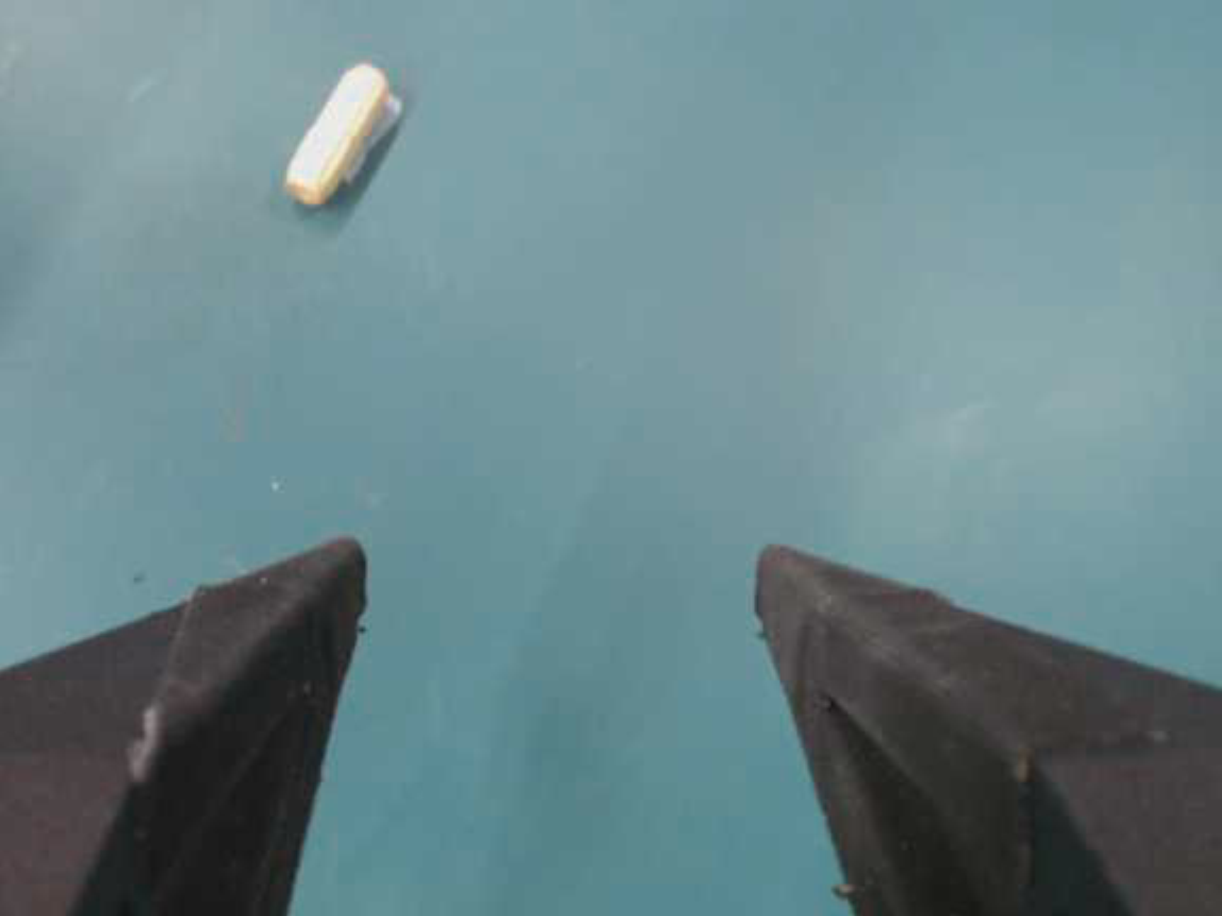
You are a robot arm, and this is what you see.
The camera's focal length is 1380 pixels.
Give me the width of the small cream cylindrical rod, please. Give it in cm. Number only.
1.0

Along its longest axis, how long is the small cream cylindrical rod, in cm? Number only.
2.5

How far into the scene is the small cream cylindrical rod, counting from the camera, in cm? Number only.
21.5

